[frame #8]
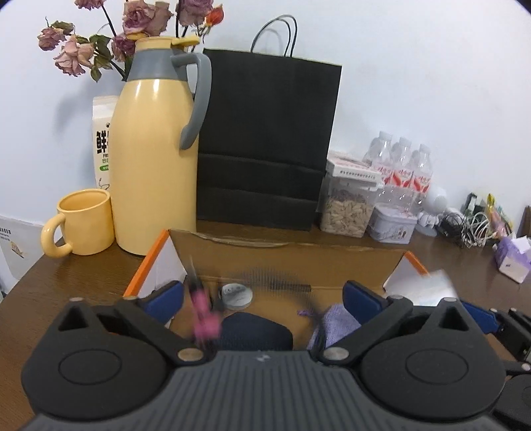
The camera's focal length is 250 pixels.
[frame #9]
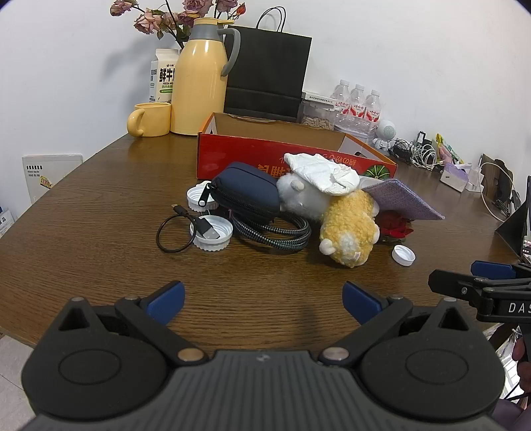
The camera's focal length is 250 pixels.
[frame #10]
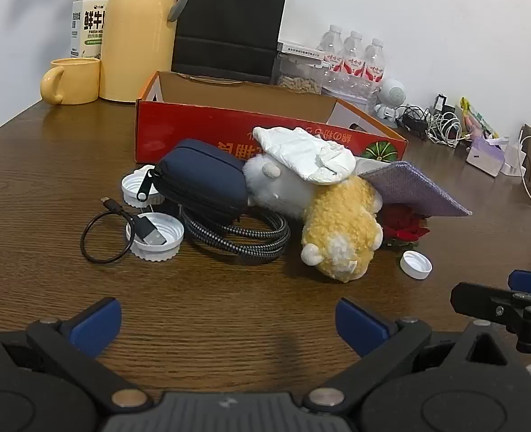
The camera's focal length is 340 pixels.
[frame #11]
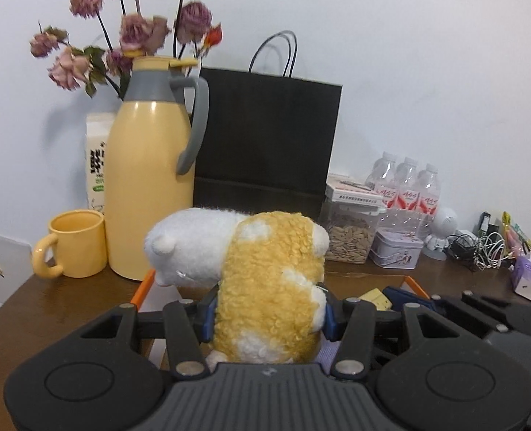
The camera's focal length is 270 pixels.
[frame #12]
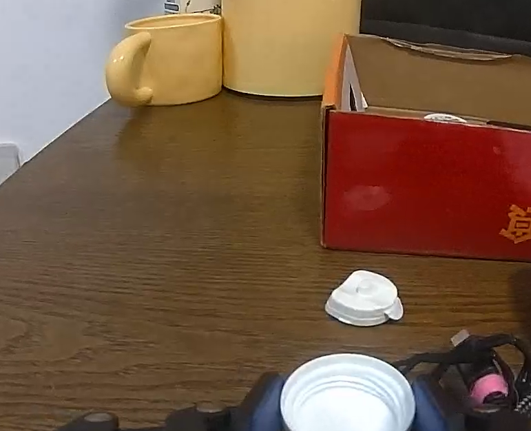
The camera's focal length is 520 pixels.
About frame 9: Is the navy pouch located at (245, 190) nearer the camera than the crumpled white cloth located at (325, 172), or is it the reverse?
navy pouch
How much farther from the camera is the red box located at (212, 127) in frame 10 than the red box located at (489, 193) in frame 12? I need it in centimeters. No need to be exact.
12
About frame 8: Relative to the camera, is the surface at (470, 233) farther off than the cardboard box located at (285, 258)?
yep
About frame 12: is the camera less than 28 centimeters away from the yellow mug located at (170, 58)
nope
